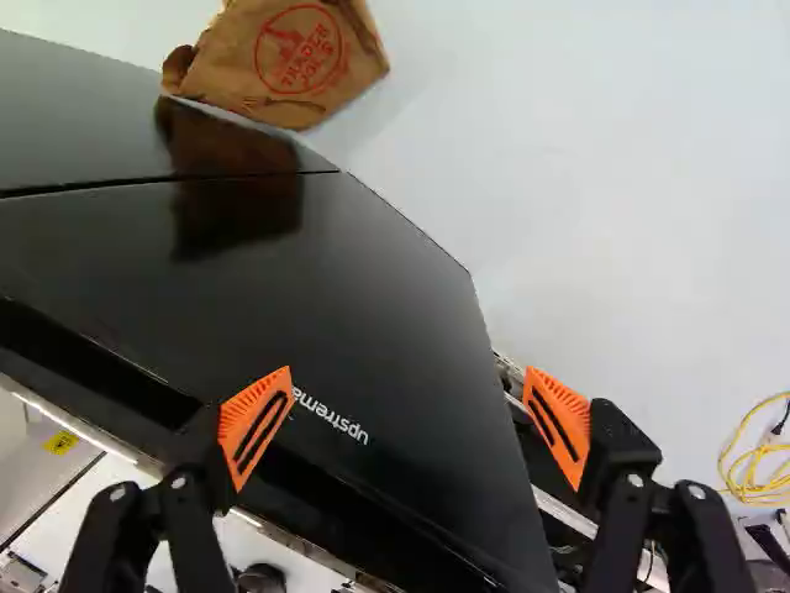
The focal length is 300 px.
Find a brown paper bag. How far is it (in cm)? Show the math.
Pixel: (296, 56)
Opposite edges: (164, 65), (388, 65)
Size in pixels = 388 − 164 = 224 px
Physical size ≈ 45.2 cm
Distance from the camera = focal length × physical size / size in pixels = 300 × 45.2 / 224 = 60.5 cm
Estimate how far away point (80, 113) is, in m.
0.287
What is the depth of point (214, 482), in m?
0.112
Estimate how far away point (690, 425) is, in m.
1.070
